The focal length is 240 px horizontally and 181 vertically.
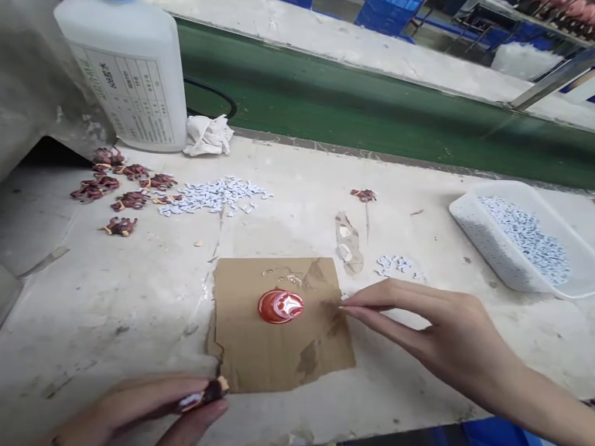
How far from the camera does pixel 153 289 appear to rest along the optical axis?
7.93 inches

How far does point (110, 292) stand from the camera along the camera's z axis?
0.189 m

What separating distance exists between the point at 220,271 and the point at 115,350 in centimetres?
10.7

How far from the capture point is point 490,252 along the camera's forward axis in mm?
351

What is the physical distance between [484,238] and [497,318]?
0.133 meters

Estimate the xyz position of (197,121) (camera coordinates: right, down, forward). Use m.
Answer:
(-0.113, -0.150, 0.262)

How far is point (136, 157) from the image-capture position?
0.854ft

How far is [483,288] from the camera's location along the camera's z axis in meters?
0.331

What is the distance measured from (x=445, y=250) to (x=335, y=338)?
0.226m

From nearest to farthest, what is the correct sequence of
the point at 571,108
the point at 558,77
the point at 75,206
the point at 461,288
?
the point at 75,206, the point at 461,288, the point at 558,77, the point at 571,108

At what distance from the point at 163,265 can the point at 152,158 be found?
16.5 cm

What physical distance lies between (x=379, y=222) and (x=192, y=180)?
24.9 centimetres

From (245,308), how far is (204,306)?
37 millimetres

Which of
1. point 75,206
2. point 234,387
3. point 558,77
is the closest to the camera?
point 234,387

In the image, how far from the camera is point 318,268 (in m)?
0.263

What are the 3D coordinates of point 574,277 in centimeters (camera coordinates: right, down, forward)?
(39.3, 10.3, 37.2)

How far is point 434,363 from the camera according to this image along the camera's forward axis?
0.174 metres

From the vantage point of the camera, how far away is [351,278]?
27.3 centimetres

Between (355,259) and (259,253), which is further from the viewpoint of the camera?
(355,259)

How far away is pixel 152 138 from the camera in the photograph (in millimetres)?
248

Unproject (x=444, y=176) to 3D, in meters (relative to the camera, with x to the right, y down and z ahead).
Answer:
(0.258, -0.108, 0.445)

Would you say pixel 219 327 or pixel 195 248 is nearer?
pixel 219 327

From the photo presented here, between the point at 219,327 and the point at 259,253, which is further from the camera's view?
the point at 259,253
